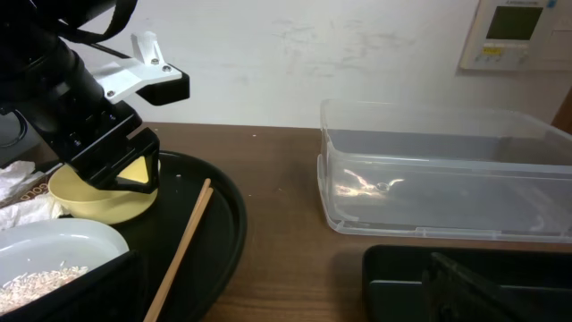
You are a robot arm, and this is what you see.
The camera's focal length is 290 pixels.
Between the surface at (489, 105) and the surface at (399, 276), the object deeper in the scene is the surface at (489, 105).
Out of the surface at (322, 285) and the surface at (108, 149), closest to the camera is the surface at (108, 149).
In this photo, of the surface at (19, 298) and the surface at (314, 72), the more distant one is the surface at (314, 72).
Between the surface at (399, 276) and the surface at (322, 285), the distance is 7.6 centimetres.
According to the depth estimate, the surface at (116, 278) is 7.8 centimetres from the camera.
